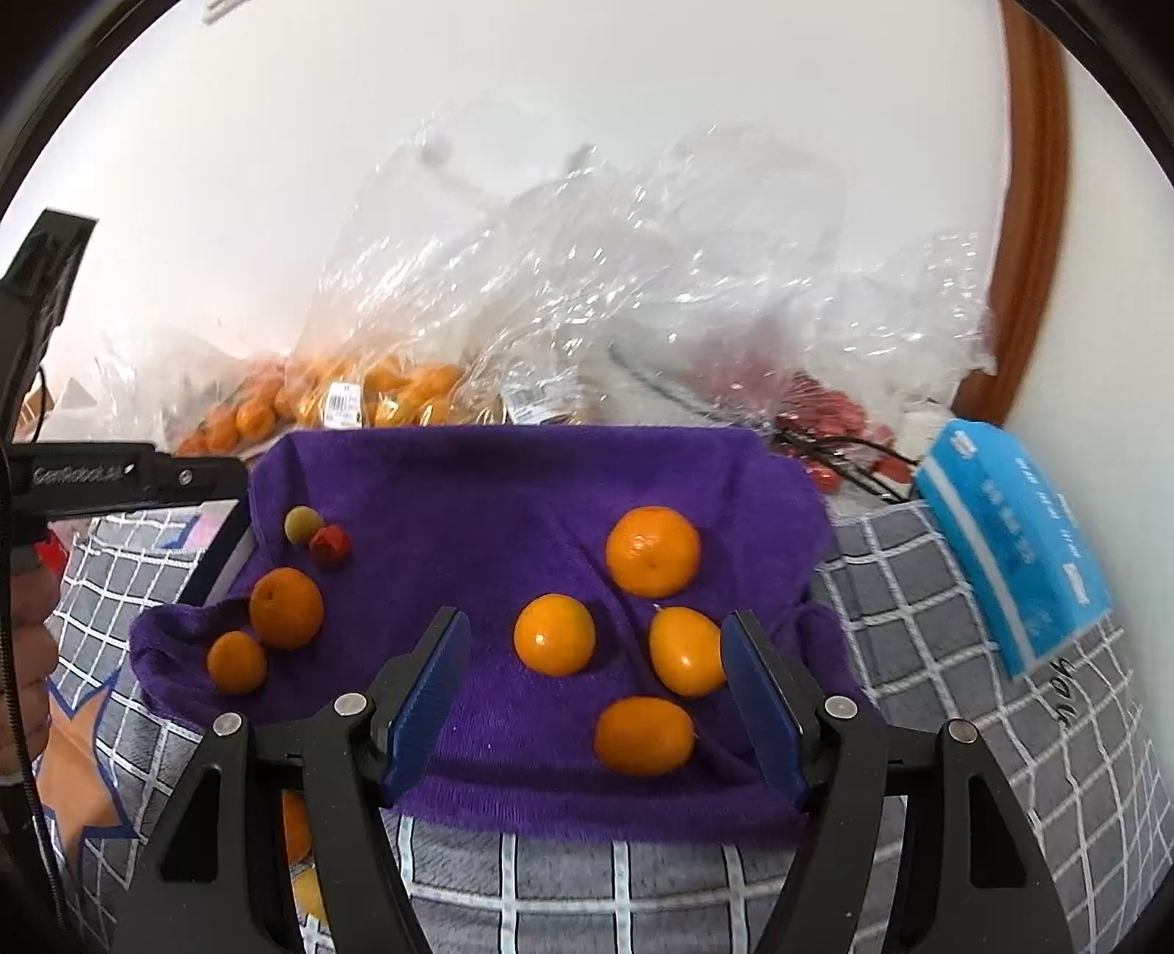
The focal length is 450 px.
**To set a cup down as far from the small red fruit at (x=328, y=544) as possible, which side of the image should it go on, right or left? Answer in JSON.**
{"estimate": "right"}

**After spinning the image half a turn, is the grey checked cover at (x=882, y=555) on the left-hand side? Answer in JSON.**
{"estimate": "yes"}

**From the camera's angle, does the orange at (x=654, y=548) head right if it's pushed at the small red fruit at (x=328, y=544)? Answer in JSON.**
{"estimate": "no"}

